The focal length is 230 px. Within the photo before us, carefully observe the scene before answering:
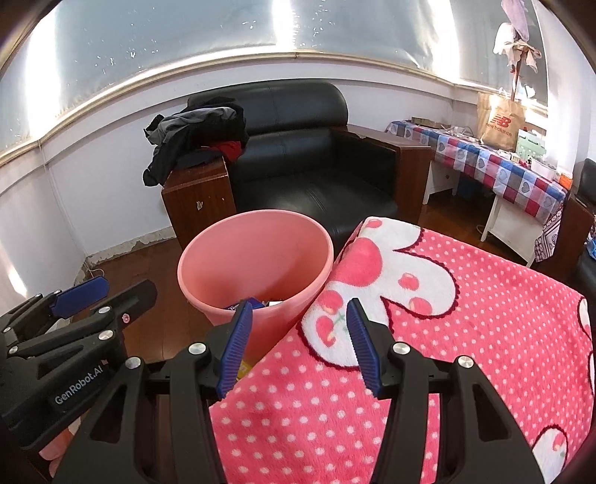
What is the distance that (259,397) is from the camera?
0.583 ft

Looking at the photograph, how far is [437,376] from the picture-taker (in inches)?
2.45

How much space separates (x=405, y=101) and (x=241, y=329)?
1.905 m

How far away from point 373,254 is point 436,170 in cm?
143.0

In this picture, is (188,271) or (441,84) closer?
(188,271)

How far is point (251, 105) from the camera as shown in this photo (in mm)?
915

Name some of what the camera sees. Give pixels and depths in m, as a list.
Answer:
- bin [257,256]: 0.439 m

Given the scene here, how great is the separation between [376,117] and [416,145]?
89.2 cm

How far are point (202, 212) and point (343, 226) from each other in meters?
0.422

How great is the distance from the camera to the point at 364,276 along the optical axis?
0.983 ft

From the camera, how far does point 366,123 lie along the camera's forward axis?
1.393 metres

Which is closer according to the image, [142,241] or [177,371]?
[177,371]

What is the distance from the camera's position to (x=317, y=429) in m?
0.156

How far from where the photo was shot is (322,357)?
0.705 ft

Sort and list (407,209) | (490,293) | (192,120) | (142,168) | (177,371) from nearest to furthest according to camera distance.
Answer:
(177,371)
(490,293)
(192,120)
(407,209)
(142,168)

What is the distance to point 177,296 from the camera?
0.938m

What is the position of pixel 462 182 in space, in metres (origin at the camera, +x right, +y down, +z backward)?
(1.342, -0.519, -1.484)

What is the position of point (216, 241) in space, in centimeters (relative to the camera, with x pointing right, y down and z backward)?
(-14.3, -0.6, -38.4)
